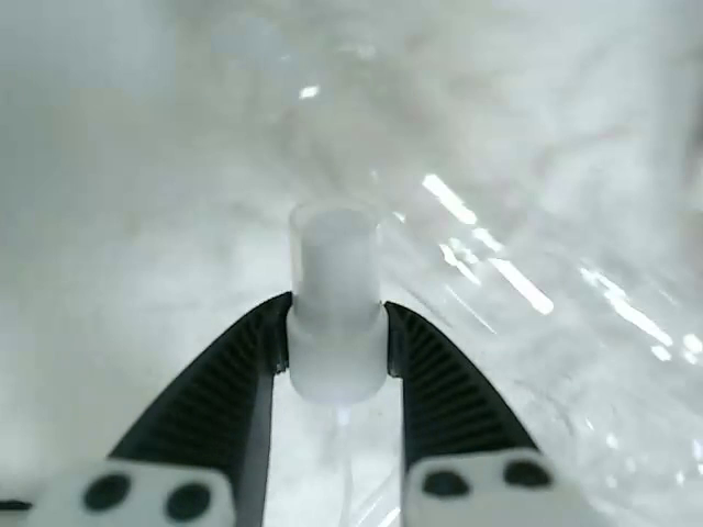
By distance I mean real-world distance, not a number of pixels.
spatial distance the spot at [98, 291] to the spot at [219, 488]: 0.115 m
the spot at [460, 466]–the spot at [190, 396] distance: 0.051 m
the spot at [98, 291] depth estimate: 0.164 m
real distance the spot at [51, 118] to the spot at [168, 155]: 0.034 m
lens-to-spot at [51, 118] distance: 0.143 m
